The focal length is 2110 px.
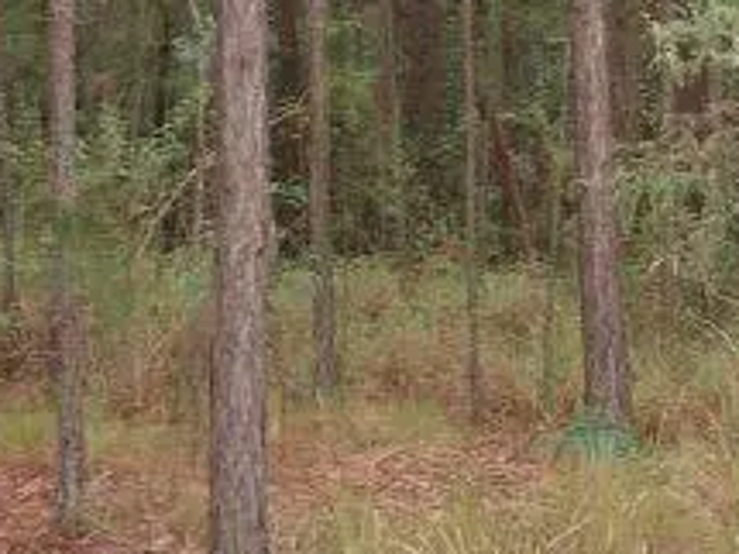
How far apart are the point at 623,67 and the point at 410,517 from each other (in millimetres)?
12105

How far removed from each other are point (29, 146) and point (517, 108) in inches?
262

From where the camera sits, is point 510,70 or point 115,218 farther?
point 510,70

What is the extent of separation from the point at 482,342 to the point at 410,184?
6896 millimetres

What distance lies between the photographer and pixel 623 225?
13.0 meters

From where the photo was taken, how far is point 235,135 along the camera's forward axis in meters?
7.84

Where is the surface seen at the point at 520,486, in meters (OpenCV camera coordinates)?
(0.80, 1.10, 11.04)

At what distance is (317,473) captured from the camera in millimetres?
11951

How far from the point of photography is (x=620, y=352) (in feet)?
42.4

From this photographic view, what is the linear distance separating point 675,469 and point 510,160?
1128cm

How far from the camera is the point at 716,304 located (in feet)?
55.2

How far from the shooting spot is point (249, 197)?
25.9 feet

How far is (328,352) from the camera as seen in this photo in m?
14.8

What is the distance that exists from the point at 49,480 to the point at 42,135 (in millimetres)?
8905

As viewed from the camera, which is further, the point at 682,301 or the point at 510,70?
the point at 510,70

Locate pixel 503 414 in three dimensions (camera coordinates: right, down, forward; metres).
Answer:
(0.92, 0.93, 14.31)

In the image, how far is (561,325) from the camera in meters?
17.6

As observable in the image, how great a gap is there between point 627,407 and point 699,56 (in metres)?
3.94

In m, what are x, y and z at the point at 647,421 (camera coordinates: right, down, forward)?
(1.78, 0.92, 13.40)

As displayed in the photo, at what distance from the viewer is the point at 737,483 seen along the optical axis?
8.92 m
